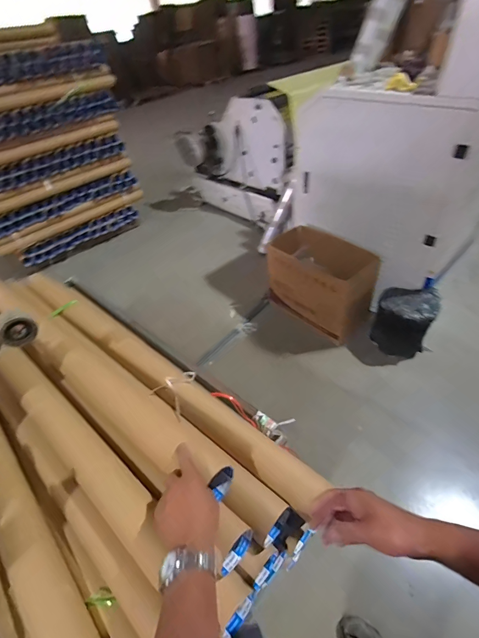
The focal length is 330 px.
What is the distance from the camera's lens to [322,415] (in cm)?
156.9

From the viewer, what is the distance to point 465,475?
1.314 meters

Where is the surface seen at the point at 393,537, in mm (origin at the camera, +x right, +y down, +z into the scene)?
(185, 263, 396)

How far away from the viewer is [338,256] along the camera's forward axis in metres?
1.903

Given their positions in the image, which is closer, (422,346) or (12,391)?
(12,391)

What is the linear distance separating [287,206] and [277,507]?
2.071 meters

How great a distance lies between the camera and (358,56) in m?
1.910

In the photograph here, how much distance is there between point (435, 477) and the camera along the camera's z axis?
1.363 meters

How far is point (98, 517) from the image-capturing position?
23.47 inches

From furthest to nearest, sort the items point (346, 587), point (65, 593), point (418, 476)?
1. point (418, 476)
2. point (346, 587)
3. point (65, 593)

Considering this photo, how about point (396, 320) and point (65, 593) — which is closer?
point (65, 593)

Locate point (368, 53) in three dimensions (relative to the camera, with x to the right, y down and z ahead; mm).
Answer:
(737, -1520, 1881)

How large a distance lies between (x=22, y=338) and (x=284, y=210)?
201.9 cm

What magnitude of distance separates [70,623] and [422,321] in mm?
1683

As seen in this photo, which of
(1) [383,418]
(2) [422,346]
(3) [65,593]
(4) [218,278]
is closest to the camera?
(3) [65,593]

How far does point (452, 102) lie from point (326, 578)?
1807mm

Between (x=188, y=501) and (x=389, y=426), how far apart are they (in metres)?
1.333

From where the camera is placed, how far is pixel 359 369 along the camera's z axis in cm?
168.0

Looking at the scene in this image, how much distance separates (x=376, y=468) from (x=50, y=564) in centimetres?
129.7

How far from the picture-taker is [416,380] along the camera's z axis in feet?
5.712

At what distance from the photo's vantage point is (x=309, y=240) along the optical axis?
1964 millimetres

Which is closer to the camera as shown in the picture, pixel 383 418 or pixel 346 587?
pixel 346 587

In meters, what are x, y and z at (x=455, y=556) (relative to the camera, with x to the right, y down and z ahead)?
(0.244, 0.269, 0.372)
